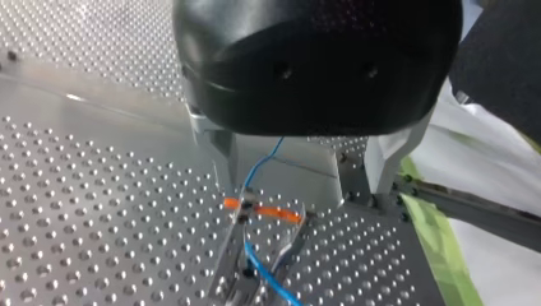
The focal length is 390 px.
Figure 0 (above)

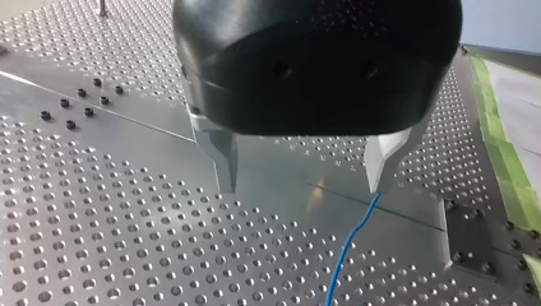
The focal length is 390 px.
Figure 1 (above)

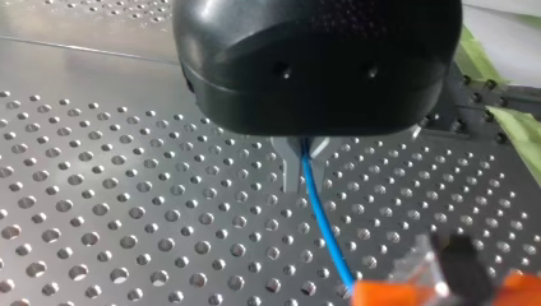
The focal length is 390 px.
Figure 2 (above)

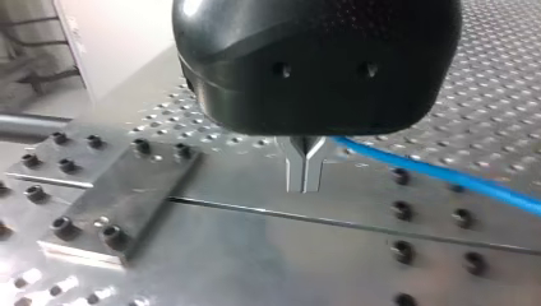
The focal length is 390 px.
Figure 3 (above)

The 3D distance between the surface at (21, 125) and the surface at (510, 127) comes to 42.5 centimetres.
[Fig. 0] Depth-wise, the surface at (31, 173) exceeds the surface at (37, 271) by 6.5 centimetres.
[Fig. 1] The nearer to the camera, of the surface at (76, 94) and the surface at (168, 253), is the surface at (168, 253).
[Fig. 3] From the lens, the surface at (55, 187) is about 24.2 centimetres away.
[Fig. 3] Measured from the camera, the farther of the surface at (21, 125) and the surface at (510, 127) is the surface at (21, 125).
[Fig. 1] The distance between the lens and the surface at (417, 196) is 46.0 centimetres.
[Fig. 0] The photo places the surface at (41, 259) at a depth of 28.0 centimetres.
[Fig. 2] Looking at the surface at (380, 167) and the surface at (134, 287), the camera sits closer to the surface at (134, 287).
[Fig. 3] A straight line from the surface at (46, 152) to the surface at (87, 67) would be 160.8 centimetres long.
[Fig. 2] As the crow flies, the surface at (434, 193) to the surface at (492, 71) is 23.5 centimetres.
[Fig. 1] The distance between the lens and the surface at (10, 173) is 34.8 centimetres.
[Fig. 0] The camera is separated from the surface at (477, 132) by 81.4 centimetres.
